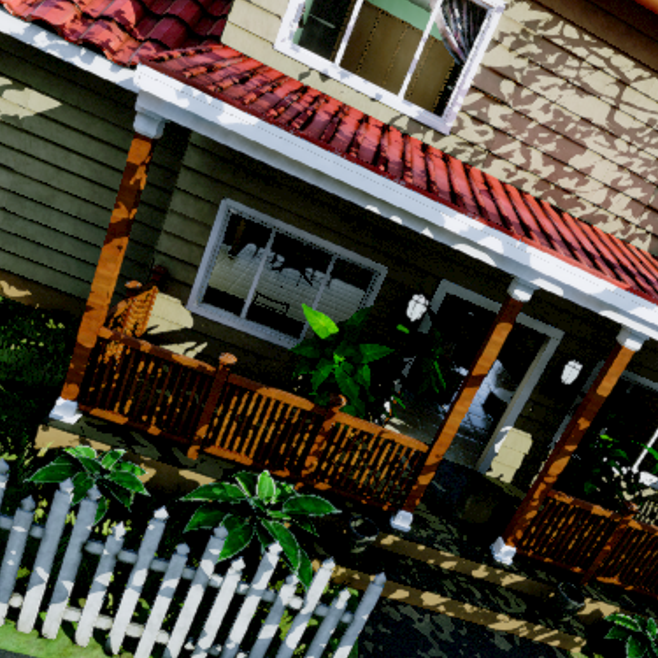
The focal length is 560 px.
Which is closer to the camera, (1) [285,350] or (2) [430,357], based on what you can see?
(2) [430,357]

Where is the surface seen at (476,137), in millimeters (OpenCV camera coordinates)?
(1669, -2109, 6164)

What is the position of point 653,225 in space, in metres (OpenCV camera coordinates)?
(3.91, -1.24, 6.33)

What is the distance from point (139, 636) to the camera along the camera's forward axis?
3920 millimetres

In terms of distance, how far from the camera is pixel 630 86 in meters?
5.92

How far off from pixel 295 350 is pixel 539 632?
3.74 meters

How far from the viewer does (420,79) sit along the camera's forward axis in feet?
33.4

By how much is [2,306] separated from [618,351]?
7.24 metres

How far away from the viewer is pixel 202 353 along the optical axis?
7098 millimetres

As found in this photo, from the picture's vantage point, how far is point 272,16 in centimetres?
596

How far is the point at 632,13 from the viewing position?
5704mm

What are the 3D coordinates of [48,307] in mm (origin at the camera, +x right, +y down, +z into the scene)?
(-3601, -248, 7977)

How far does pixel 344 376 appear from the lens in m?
5.18

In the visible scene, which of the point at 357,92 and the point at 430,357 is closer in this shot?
the point at 430,357

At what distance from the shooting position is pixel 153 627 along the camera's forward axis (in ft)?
12.7

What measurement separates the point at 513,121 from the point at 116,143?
15.4 feet

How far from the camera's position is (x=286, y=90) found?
549 cm

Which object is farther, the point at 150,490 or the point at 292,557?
the point at 150,490

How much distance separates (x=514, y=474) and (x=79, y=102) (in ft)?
23.5

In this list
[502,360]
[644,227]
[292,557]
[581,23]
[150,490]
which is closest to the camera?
[292,557]

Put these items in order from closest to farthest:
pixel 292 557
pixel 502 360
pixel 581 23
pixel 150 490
pixel 292 557
pixel 150 490
pixel 581 23
pixel 502 360

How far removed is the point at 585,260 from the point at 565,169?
6.34 ft

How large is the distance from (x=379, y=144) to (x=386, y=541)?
3.82m
